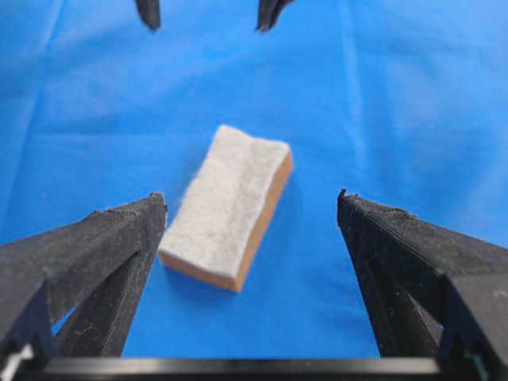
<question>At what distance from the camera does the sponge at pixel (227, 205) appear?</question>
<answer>~34 cm</answer>
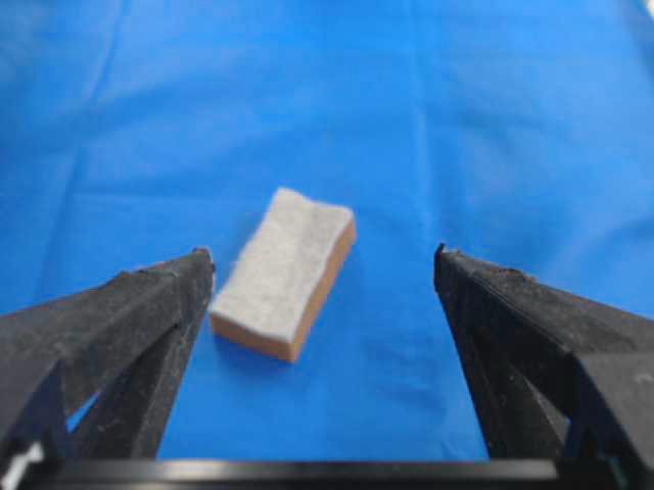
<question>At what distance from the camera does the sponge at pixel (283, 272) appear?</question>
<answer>~41 cm</answer>
